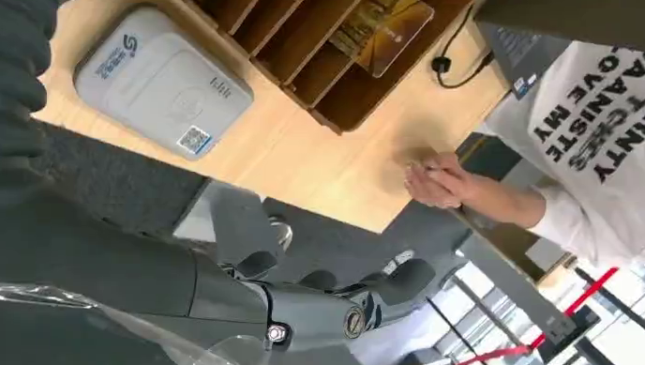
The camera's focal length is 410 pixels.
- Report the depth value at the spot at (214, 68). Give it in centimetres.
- 31.8 centimetres from the camera.
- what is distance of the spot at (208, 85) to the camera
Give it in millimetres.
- About 324 millimetres from the camera.
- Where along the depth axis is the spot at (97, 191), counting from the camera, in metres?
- The camera is 1.210 metres from the spot at (97, 191).
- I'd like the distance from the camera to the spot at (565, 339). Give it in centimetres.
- Around 282.4 centimetres.
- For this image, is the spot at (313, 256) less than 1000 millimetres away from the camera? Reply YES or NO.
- NO
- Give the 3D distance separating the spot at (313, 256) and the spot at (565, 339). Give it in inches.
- That's roughly 77.3 inches.
